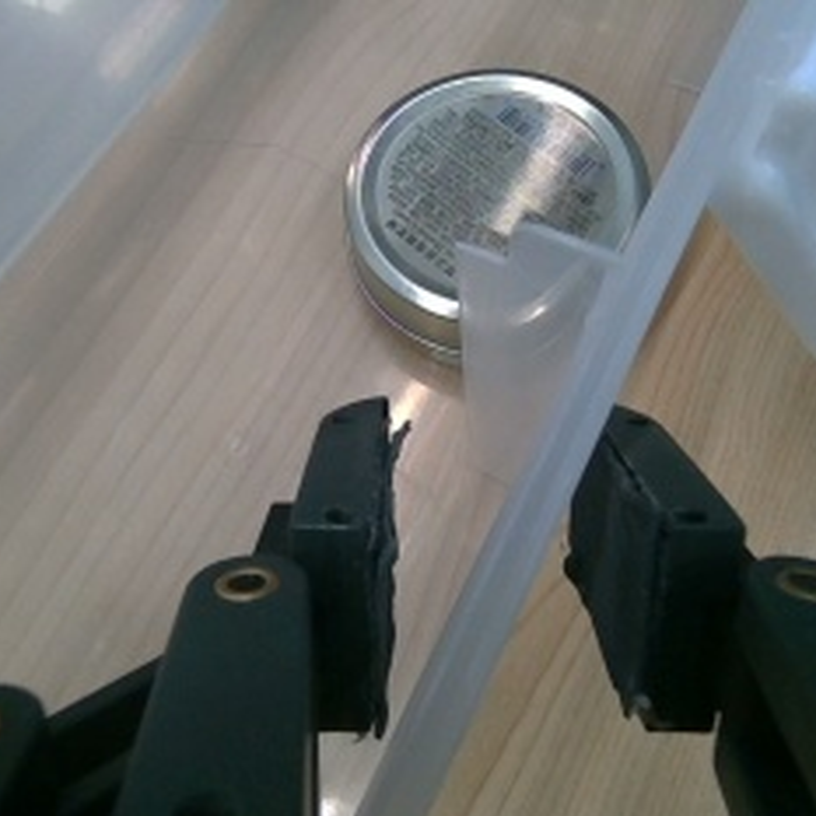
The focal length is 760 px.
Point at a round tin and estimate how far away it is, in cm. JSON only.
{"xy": [495, 148], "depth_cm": 17.0}
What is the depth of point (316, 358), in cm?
18.6
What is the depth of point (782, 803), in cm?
6.3
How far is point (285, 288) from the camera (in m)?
0.19
